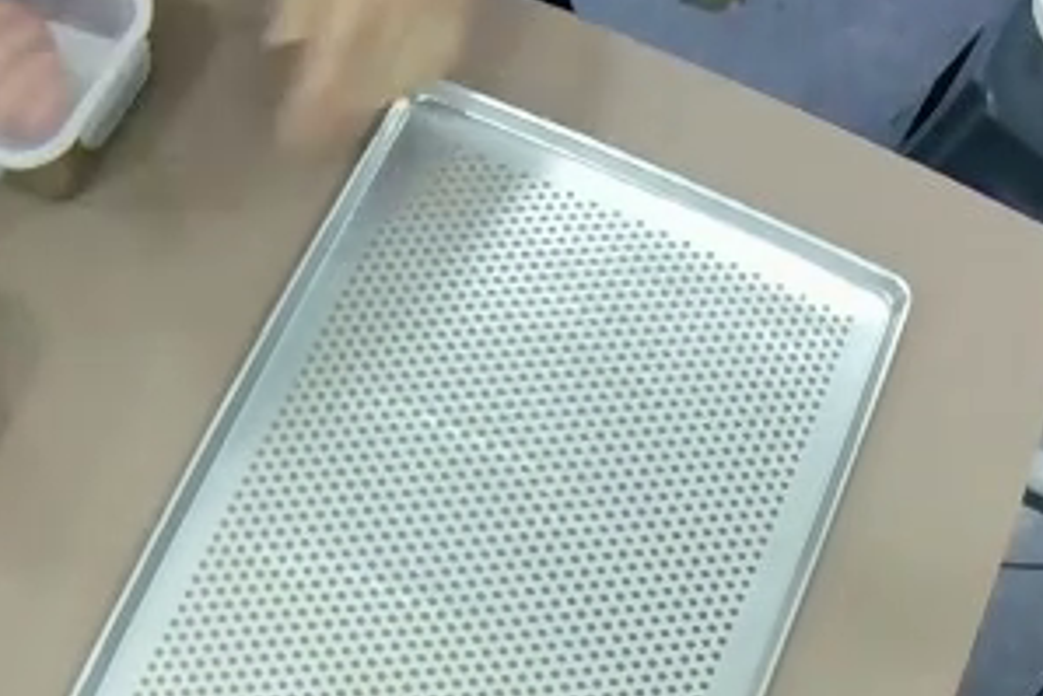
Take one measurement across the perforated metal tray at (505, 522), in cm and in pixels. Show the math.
Physical size: about 31.0 cm
Opposite edges: (224, 399), (782, 651)
Size in the image = sqrt((782 - 224)^2 + (651 - 399)^2) = 612 px
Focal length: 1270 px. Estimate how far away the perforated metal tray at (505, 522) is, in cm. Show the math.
Depth = focal length * physical size / size in the image = 1270 * 31.0 / 612 = 64.3 cm
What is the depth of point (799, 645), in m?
0.624
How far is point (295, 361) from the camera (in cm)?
64.9
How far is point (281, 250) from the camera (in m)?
0.667
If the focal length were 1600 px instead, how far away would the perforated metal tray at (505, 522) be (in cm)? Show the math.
Depth = focal length * physical size / size in the image = 1600 * 31.0 / 612 = 81.0 cm
